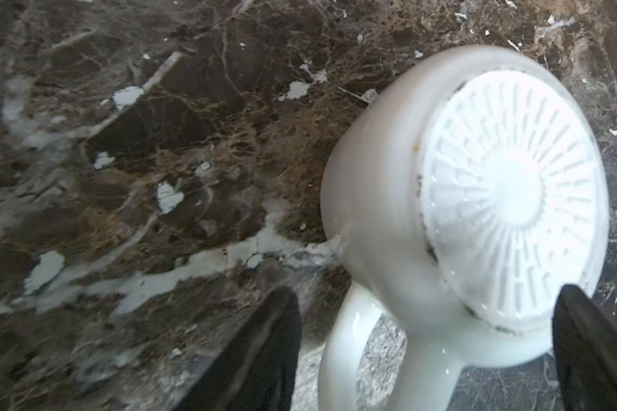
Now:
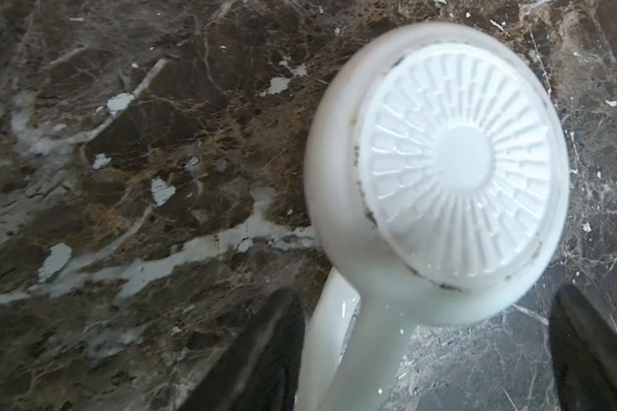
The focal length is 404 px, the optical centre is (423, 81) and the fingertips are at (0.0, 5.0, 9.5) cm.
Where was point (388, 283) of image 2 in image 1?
[443, 324]
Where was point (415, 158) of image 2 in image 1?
[472, 190]
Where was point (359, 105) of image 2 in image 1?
[421, 131]
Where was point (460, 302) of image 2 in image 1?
[512, 344]
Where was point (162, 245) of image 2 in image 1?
[166, 257]
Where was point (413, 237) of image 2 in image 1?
[470, 275]
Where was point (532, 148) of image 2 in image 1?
[578, 184]
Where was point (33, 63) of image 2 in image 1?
[32, 44]
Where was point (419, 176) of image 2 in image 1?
[476, 209]
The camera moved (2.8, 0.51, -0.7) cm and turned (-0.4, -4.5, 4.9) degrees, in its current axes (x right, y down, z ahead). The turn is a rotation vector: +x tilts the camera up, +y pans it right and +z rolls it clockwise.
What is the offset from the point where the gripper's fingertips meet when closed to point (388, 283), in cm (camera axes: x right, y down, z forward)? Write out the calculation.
Same point in image 1: (443, 324)
Lens distortion: small
Without the rotation = (443, 324) rotated by (0.4, 4.5, -4.9) degrees = (496, 318)
Parallax in x = 496 - 388 = 108 px
Pixels from centre = 496 - 423 = 73 px
Depth = (focal length * move right - pixels from centre * move ahead) / parallax = (404 * 2.8 - 73 * (-0.7)) / 108 = (1131.2 - (-51.1)) / 108 = 1182.3 / 108 = 10.9 cm
Right of the camera ≈ -0.9 cm
Down from the camera ≈ 5.1 cm
From the fingertips = (right, down, depth) - fingertips = (-0.9, 5.1, 10.9) - (0.0, 5.0, 9.5) = (-0.9, 0.1, 1.4) cm
Between the fingers? maybe
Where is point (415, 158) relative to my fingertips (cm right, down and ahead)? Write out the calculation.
Same point in image 1: (472, 190)
Lens distortion: small
Without the rotation = (472, 190) rotated by (0.4, 4.5, -4.9) degrees = (514, 182)
Parallax in x = 514 - 415 = 99 px
Pixels from centre = 514 - 423 = 91 px
Depth = (focal length * move right - pixels from centre * move ahead) / parallax = (404 * 2.8 - 91 * (-0.7)) / 99 = (1131.2 - (-63.7)) / 99 = 1194.9 / 99 = 12.1 cm
Right of the camera ≈ -0.2 cm
Down from the camera ≈ 2.1 cm
From the fingertips = (right, down, depth) - fingertips = (-0.2, 2.1, 12.1) - (0.0, 5.0, 9.5) = (-0.2, -2.9, 2.6) cm
Between the fingers? no
